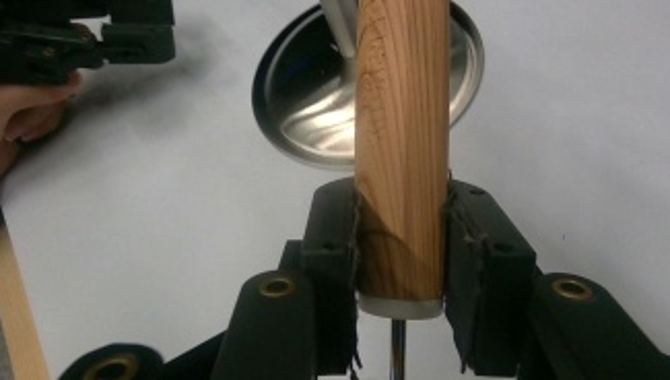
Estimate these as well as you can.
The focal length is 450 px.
### Pick the nearer of the handle at (403, 137) and the surface at (227, 191).
handle at (403, 137)

### Find the depth of the surface at (419, 137). (Unit: centimetres) Number only.
9.3

### quick q: the surface at (122, 42) under 20 cm from the cam?
no

### Can you tell how far the surface at (431, 46) is from the camera? (Unit: centimetres) Number only.
9.5

### Which is the closer of the two, the surface at (205, 273) or the surface at (539, 211)?
surface at (539, 211)

### How far apart are the handle at (403, 137) and the surface at (122, 42) in real space, point to point? (Unit: centimetres) Number only.
24.0

